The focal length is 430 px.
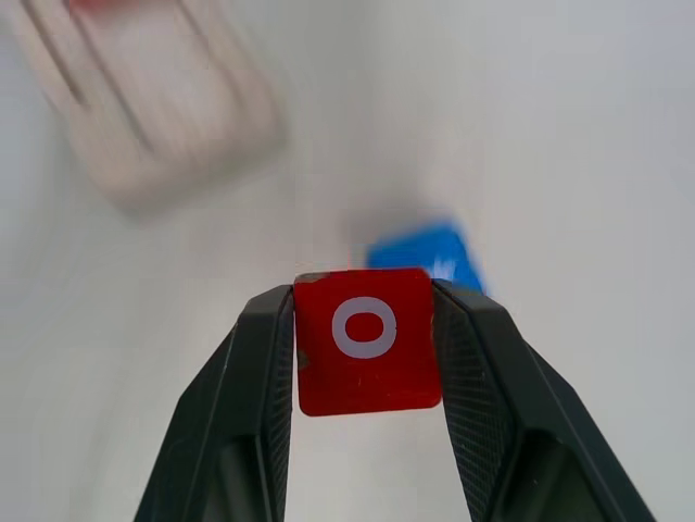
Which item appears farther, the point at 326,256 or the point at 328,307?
the point at 326,256

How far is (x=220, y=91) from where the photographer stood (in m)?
0.151

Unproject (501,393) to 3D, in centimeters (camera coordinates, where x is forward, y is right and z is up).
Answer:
(6.1, 2.3, -1.9)

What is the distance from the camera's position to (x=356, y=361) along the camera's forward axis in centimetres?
9.7

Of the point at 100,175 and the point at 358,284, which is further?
the point at 100,175

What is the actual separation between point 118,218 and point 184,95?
0.048 meters

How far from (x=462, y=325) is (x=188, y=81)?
0.128 meters

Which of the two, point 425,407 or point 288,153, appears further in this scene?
point 288,153

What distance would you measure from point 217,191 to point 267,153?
0.022 m

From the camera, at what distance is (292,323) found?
3.69 inches

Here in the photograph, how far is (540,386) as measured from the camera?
0.204ft

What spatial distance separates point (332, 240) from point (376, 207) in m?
0.020

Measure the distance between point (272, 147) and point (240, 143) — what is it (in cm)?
1.1

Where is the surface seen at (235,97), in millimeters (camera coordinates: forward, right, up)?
(152, -38, 58)

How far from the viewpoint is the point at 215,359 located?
70mm

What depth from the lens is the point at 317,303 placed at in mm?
96

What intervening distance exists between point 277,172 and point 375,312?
7.6cm

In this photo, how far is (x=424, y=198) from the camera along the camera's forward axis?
156mm

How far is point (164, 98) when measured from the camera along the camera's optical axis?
5.76 inches

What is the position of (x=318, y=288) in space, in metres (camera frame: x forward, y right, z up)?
(0.096, -0.005, -0.006)

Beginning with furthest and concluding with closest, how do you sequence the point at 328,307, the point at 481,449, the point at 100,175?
the point at 100,175 > the point at 328,307 > the point at 481,449

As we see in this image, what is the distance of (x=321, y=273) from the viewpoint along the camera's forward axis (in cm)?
10.2

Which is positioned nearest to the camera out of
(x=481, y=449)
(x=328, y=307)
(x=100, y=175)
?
(x=481, y=449)
